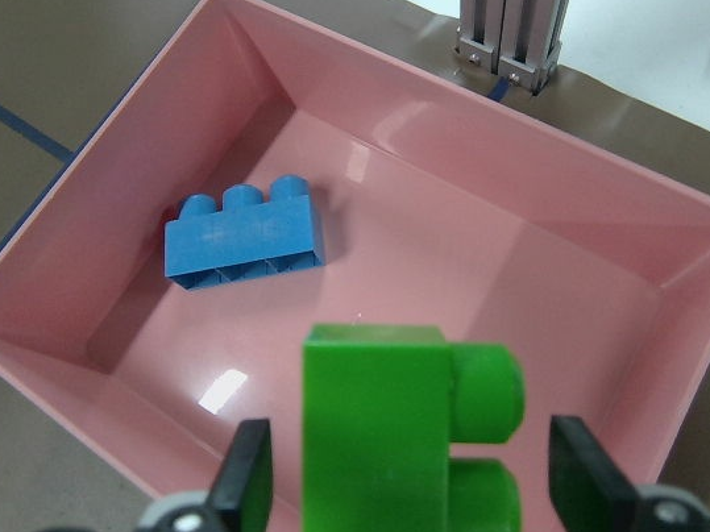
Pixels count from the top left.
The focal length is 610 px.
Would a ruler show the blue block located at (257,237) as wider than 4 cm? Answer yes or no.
Yes.
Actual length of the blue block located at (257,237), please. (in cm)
Around 9.6 cm long.
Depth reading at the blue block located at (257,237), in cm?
Maybe 36.9 cm.
